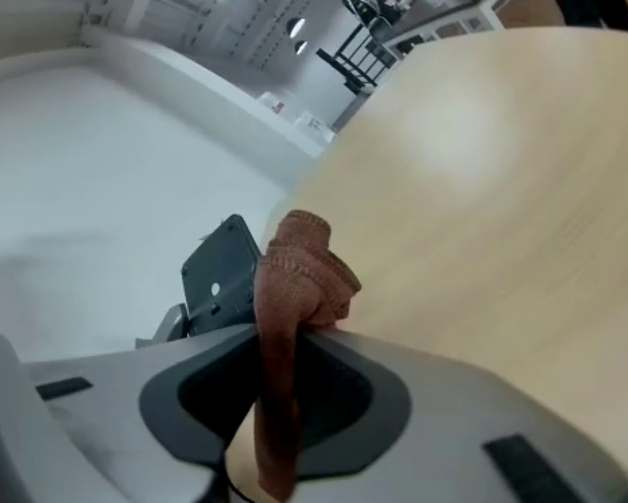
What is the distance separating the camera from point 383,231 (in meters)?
0.306

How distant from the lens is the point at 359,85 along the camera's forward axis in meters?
3.295

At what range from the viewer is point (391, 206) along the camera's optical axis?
0.314 m

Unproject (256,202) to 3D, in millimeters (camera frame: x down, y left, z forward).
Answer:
(-261, 309, 1050)

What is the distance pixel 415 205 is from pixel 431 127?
0.566 ft

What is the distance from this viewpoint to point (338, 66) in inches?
118.07

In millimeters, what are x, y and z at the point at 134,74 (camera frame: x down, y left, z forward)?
(-1227, 1252, 764)

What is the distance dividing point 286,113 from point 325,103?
11.746ft

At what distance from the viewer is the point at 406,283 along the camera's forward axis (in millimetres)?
233

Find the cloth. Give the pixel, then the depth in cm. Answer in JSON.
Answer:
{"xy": [294, 274], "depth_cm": 9.9}

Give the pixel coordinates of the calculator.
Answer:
[214,269]

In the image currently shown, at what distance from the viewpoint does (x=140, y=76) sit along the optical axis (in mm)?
786

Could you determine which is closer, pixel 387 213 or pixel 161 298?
pixel 387 213

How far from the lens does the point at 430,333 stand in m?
0.183

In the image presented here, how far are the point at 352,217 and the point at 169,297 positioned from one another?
0.550 metres

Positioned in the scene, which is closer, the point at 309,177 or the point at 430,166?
the point at 430,166

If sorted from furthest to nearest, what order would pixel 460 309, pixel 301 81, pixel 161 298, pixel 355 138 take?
pixel 301 81, pixel 355 138, pixel 161 298, pixel 460 309

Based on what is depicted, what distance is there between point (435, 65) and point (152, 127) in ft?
4.318

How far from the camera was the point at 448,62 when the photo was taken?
32.0cm
